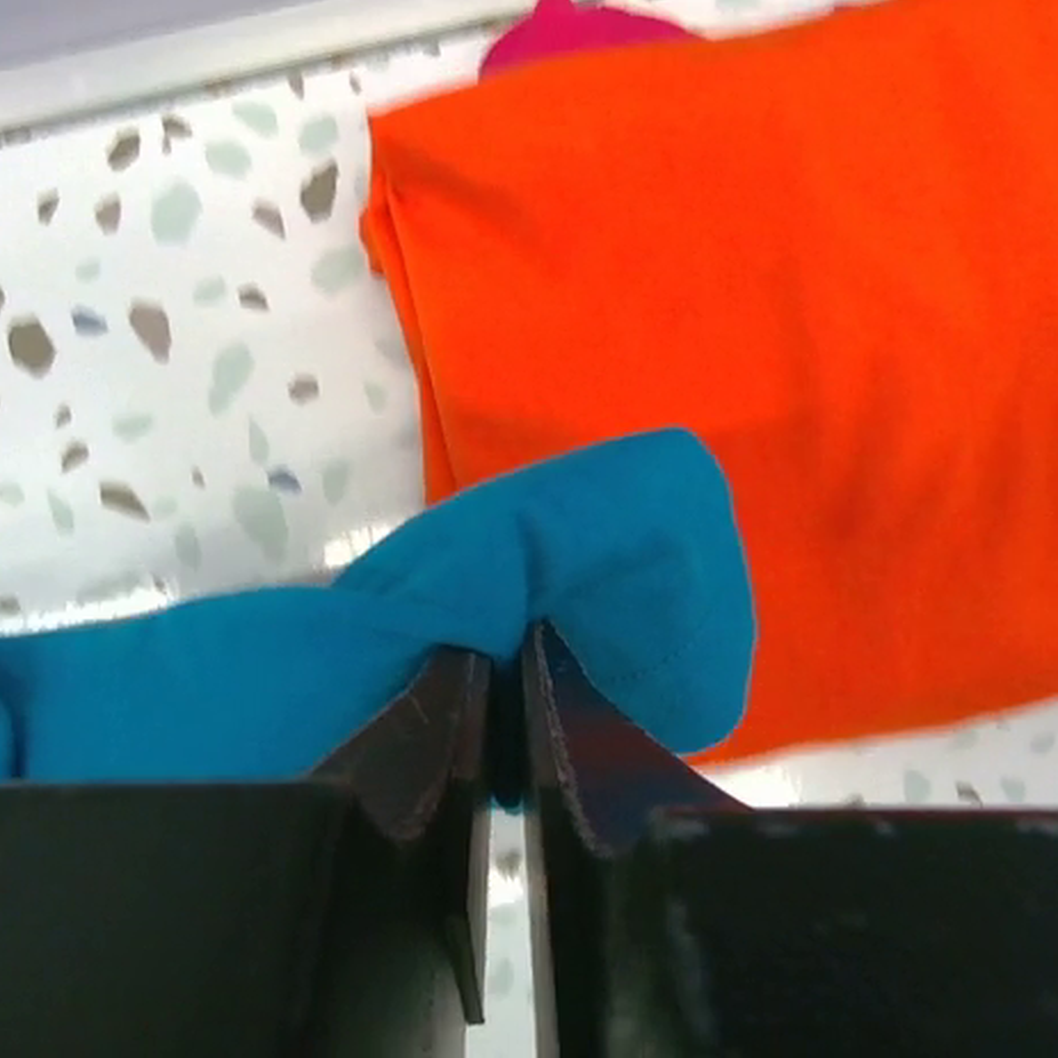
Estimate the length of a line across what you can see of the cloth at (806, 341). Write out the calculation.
Physical span ≈ 19.4 cm
Edges: (744, 37), (886, 731)
Span in pixels = √((886 - 744)² + (731 - 37)²) = 708 px
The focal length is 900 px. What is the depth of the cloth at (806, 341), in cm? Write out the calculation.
Depth = focal length · physical span / span in pixels = 900 · 19.4 / 708 = 24.7 cm
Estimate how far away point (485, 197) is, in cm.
25.0
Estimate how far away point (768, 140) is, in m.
0.243
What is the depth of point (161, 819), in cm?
3.3
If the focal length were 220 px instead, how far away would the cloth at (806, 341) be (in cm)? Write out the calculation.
Depth = focal length · physical span / span in pixels = 220 · 19.4 / 708 = 6.0 cm
